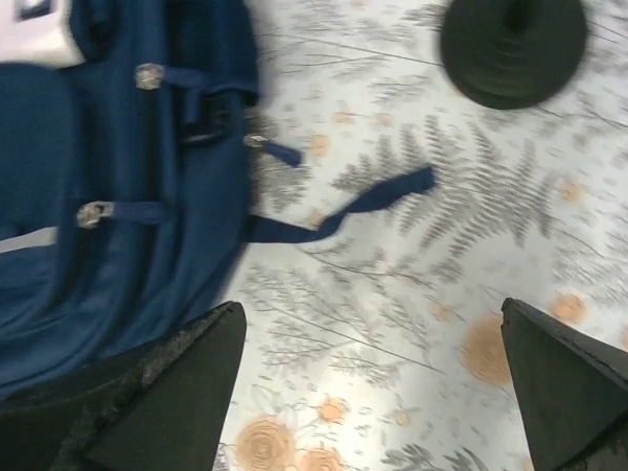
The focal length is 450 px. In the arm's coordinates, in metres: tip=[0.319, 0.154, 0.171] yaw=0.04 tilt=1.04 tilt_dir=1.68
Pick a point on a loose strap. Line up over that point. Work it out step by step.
Loose strap: at (345, 209)
Where the gripper would land: (400, 321)
Gap right in the picture ~ -0.039 m
Gap up in the picture ~ 0.080 m
Picture right, in the arm's axes = (cos(yaw), sin(yaw)) = (cos(0.04), sin(0.04)) = (0.999, 0.040)
Picture up, in the arm's axes = (-sin(yaw), cos(yaw)) = (-0.040, 0.999)
Move = gap right * picture right + gap up * picture up = -0.039 * (0.999, 0.040) + 0.080 * (-0.040, 0.999) = (-0.042, 0.078) m
Target = tip + move = (0.319, 0.154) + (-0.042, 0.078) = (0.277, 0.232) m
Length of the move = sqrt((-0.042)**2 + 0.078**2) = 0.089 m
Lined up already (within 0.02 m)? 0.089 >= 0.02, so no
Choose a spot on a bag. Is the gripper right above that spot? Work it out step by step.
Bag: at (22, 231)
Where the gripper would land: (400, 321)
Gap right in the picture ~ -0.189 m
Gap up in the picture ~ 0.045 m
Picture right, in the arm's axes = (cos(yaw), sin(yaw)) = (cos(0.04), sin(0.04)) = (0.999, 0.040)
Picture up, in the arm's axes = (-sin(yaw), cos(yaw)) = (-0.040, 0.999)
Move = gap right * picture right + gap up * picture up = -0.189 * (0.999, 0.040) + 0.045 * (-0.040, 0.999) = (-0.191, 0.037) m
Target = tip + move = (0.319, 0.154) + (-0.191, 0.037) = (0.128, 0.191) m
Length of the move = sqrt((-0.191)**2 + 0.037**2) = 0.195 m
Lined up (within 0.02 m)? 0.195 >= 0.02, so no
